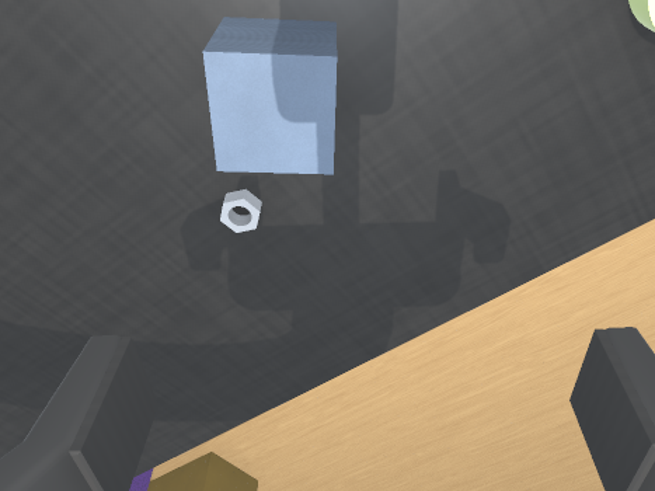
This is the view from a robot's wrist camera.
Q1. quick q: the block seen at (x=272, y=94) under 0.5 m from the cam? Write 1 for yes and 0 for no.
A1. 1

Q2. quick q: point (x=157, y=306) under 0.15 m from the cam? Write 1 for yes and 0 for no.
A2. 0

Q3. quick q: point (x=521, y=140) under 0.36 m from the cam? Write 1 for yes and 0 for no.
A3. 1

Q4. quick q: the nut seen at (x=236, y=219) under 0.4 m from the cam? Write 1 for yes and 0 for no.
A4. 1

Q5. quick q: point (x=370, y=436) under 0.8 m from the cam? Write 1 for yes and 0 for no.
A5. 0

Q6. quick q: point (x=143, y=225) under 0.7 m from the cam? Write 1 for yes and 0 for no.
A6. 1

